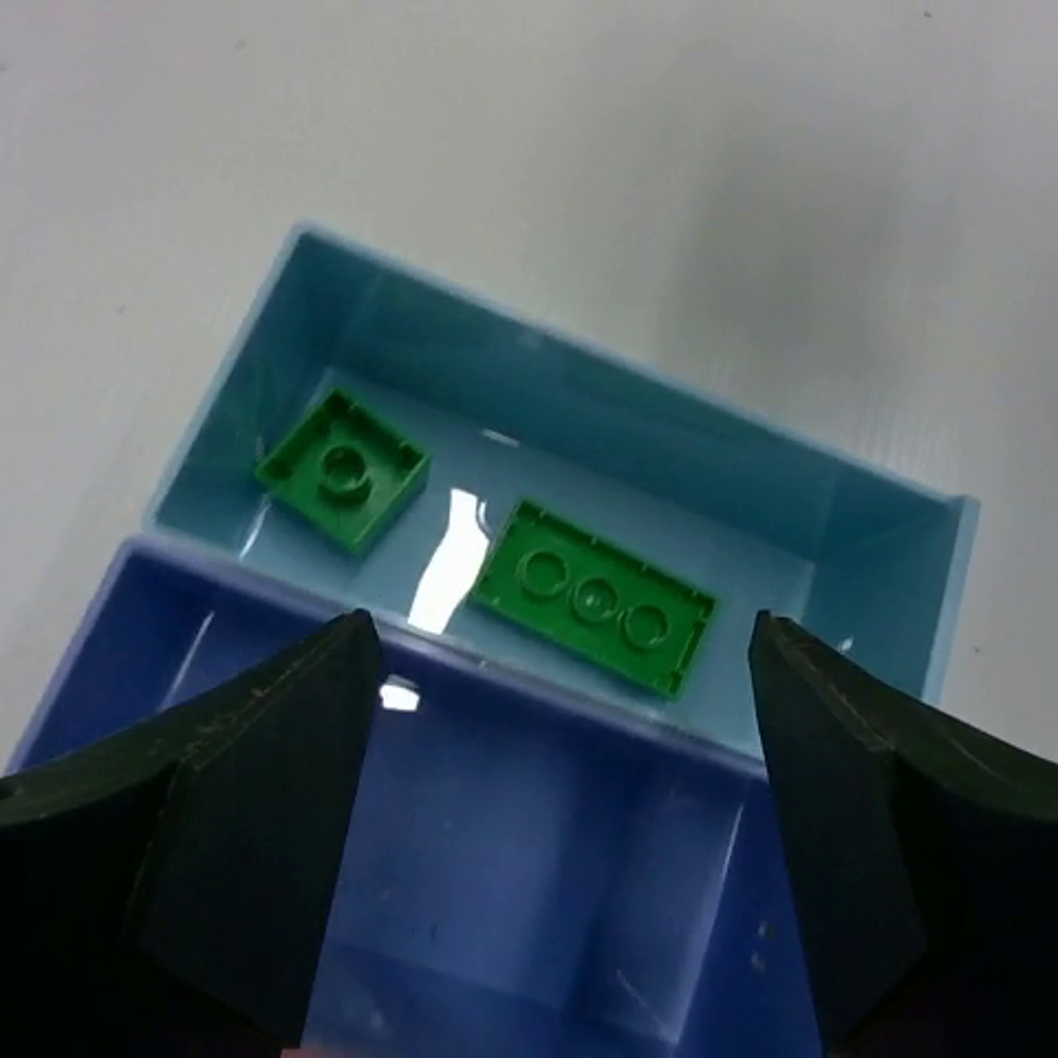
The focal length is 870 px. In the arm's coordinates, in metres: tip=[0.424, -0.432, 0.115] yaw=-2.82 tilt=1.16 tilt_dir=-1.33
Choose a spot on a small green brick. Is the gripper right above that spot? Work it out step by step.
Small green brick: at (554, 578)
Going straight down, the gripper lands at: (543, 659)
Offset right in the picture ≈ 0.008 m
Offset up in the picture ≈ 0.031 m
Picture right, in the arm's axes = (cos(yaw), sin(yaw)) = (cos(-2.82), sin(-2.82)) = (-0.949, -0.316)
Picture up, in the arm's axes = (-sin(yaw), cos(yaw)) = (0.316, -0.949)
Move = offset right × picture right + offset up × picture up = 0.008 × (-0.949, -0.316) + 0.031 × (0.316, -0.949) = (0.002, -0.032) m
New position = tip + move = (0.424, -0.432) + (0.002, -0.032) = (0.426, -0.464) m
Distance to move = √(0.002² + (-0.032)²) = 0.032 m
Lined up (within 0.02 m)? 0.032 ≥ 0.02, so no
